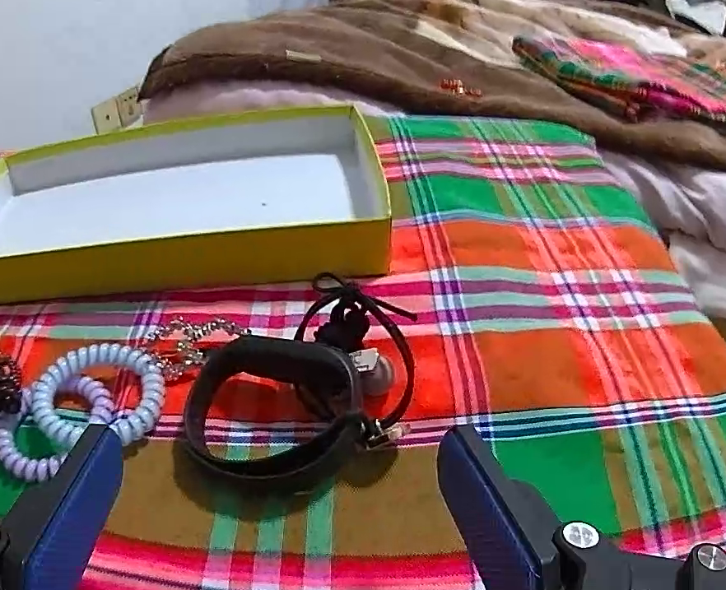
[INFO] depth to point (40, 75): 35.7 in
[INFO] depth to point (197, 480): 6.4 in
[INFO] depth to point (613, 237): 10.8 in
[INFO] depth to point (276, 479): 6.1 in
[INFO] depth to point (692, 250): 18.1 in
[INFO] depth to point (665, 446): 6.7 in
